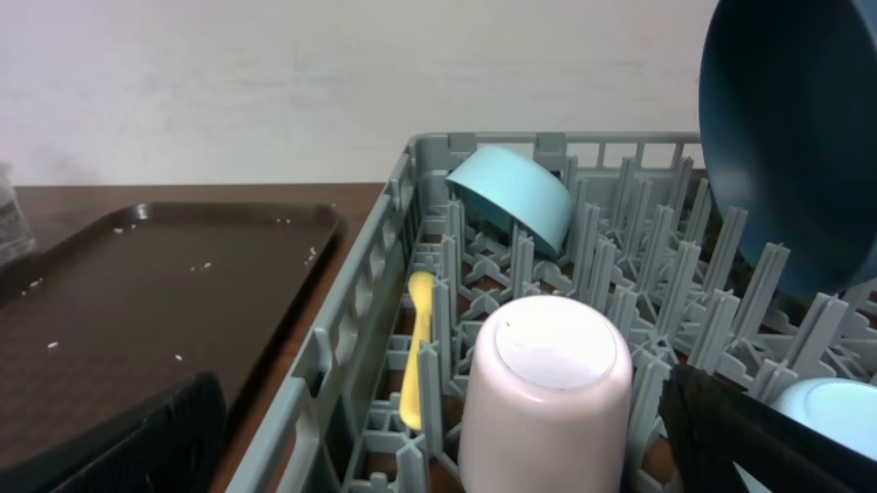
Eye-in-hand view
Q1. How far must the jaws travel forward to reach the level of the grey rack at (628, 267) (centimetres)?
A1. 29.0 cm

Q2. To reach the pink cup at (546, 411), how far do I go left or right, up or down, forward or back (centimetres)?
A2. 3.8 cm right; 4.5 cm down; 4.4 cm forward

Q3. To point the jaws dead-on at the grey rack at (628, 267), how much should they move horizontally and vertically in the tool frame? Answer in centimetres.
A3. 17.5 cm right; 11.6 cm down

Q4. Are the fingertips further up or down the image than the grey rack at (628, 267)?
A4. down

